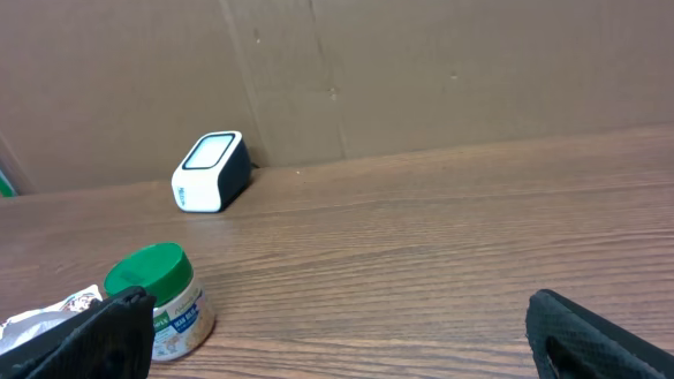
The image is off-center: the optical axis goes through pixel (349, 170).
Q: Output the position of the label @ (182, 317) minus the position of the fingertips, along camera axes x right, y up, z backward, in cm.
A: (-14.2, -9.1, -22.3)
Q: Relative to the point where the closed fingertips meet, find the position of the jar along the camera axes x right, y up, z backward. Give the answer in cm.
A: (-16.2, -4.9, -21.8)
